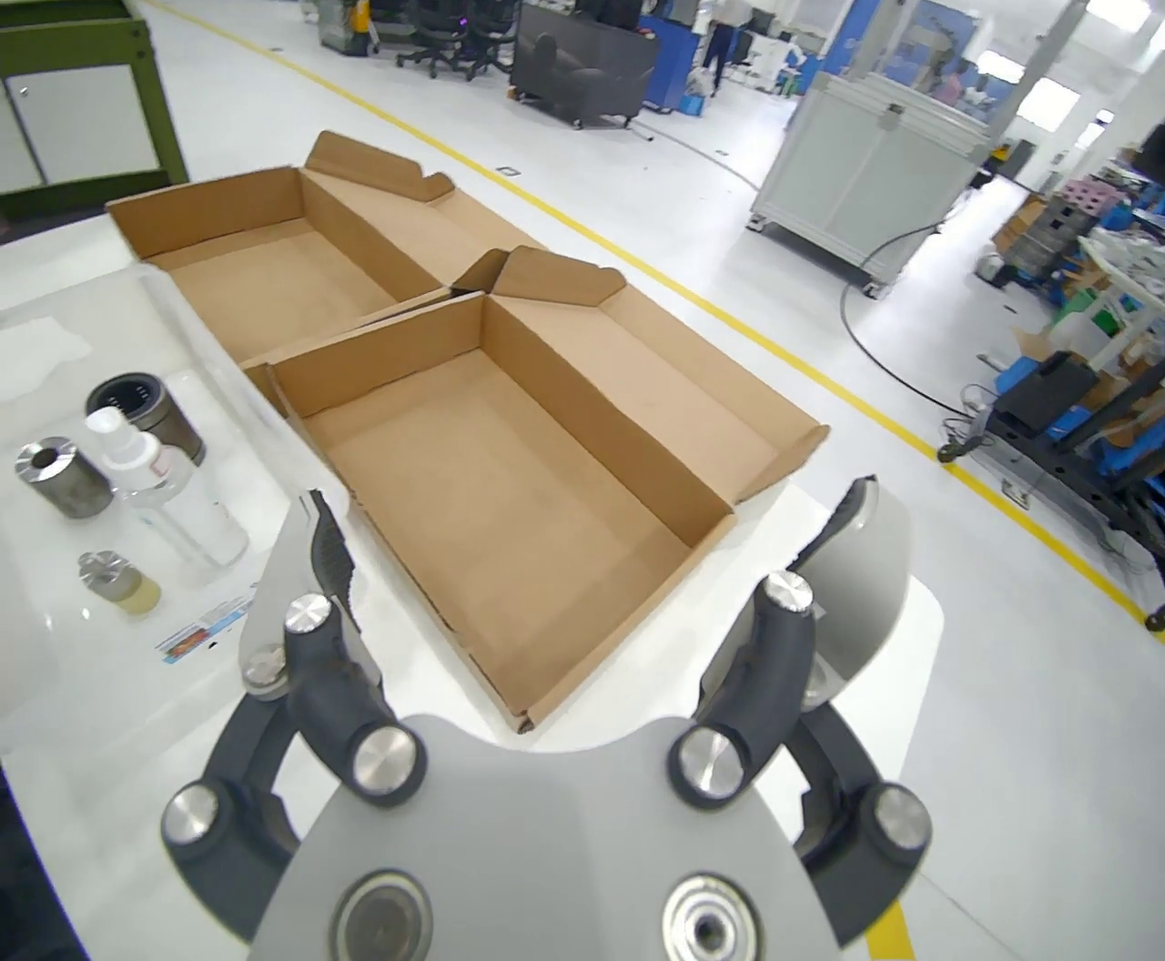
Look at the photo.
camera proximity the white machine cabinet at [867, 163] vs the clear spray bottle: the clear spray bottle
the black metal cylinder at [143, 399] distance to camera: 30.6cm
